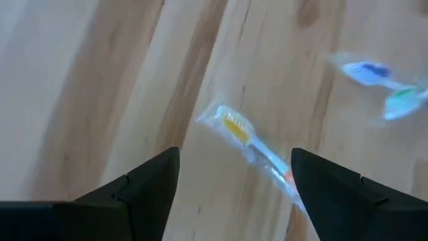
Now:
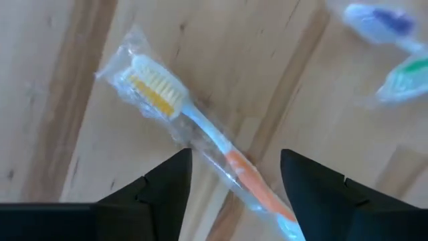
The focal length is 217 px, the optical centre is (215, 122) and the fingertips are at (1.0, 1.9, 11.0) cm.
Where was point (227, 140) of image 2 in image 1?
[283, 162]
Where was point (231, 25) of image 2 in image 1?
[273, 85]
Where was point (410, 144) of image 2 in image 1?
[425, 157]
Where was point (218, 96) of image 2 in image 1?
[272, 130]
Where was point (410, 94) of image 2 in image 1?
[406, 113]
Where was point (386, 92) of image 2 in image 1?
[387, 113]
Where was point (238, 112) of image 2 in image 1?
[288, 141]
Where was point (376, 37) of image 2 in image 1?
[368, 80]
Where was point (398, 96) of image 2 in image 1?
[397, 115]
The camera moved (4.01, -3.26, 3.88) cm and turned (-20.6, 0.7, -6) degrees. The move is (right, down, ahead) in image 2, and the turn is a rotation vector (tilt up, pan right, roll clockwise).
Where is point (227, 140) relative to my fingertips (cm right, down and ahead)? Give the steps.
Same point in image 1: (283, 162)
Lens distortion: small
Without the rotation = (283, 162) rotated by (20.6, -0.7, 6) degrees = (279, 90)
Shift in x = 279 - 227 = 52 px
Pixels from centre = 279 - 215 = 64 px
Depth = (focal length · move right - pixels from centre · move ahead) / shift = (217 · 4.01 - 64 · 3.88) / 52 = (870.17 - 248.32) / 52 = 621.85 / 52 = 12.0 cm
Right of the camera = (x - centre x) · depth / focal length = (227 - 215) · 12.0 / 217 = 0.7 cm
Down from the camera = (y - centre y) · depth / focal length = (140 - 122) · 12.0 / 217 = 1.0 cm
From the fingertips = (right, down, depth) - fingertips = (0.7, 1.0, 12.0) - (1.0, 1.9, 11.0) = (-0.3, -0.9, 1.0) cm
Between the fingers? maybe
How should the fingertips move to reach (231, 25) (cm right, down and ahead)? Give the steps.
Same point in image 1: (273, 85)
Lens distortion: small
Without the rotation = (273, 85) rotated by (20.6, -0.7, 6) degrees = (286, 3)
Shift in x = 286 - 231 = 55 px
Pixels from centre = 286 - 215 = 71 px
Depth = (focal length · move right - pixels from centre · move ahead) / shift = (217 · 4.01 - 71 · 3.88) / 55 = (870.17 - 275.48) / 55 = 594.69 / 55 = 10.8 cm
Right of the camera = (x - centre x) · depth / focal length = (231 - 215) · 10.8 / 217 = 0.8 cm
Down from the camera = (y - centre y) · depth / focal length = (25 - 122) · 10.8 / 217 = -4.8 cm
From the fingertips = (right, down, depth) - fingertips = (0.8, -4.8, 10.8) - (1.0, 1.9, 11.0) = (-0.2, -6.7, -0.2) cm
Between the fingers? no
